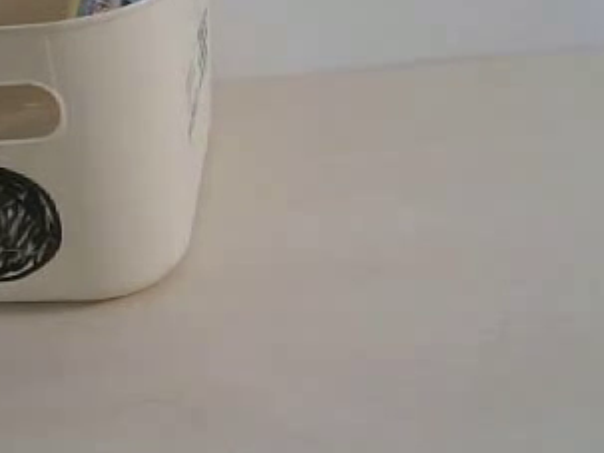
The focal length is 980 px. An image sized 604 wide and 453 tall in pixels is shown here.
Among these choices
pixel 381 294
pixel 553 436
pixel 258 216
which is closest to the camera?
pixel 553 436

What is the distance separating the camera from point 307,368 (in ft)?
1.386

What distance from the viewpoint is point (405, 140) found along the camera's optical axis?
0.600 metres

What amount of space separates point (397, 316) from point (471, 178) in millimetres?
133

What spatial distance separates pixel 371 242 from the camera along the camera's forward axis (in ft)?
1.660

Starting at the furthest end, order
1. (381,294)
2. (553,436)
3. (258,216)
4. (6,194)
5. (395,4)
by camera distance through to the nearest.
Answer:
(395,4) → (258,216) → (381,294) → (6,194) → (553,436)

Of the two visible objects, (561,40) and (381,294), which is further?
(561,40)

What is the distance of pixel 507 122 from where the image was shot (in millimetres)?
611

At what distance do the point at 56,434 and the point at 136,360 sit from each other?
5.4 cm

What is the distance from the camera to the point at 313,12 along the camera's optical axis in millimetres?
670

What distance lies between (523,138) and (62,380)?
0.311 m

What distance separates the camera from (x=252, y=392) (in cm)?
41.1

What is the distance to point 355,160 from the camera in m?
0.582

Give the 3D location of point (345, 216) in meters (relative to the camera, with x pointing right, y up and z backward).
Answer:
(0.023, 0.005, -0.528)

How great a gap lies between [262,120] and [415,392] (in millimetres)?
275

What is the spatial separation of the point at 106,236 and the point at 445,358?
0.159 meters

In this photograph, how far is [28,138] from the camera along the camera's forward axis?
429 millimetres

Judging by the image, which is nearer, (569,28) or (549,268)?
(549,268)

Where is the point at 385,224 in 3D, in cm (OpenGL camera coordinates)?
(4.3, 0.1, -52.0)

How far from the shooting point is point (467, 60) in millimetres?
695

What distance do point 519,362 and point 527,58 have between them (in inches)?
12.67

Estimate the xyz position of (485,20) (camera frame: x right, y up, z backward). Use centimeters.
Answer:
(12.1, 13.7, -68.3)

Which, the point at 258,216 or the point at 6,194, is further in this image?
the point at 258,216
